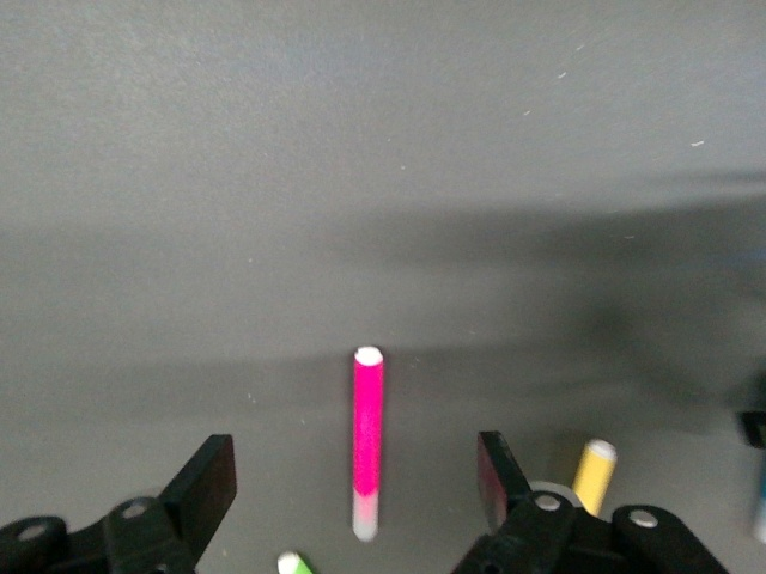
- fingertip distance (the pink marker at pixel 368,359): 0.099 meters
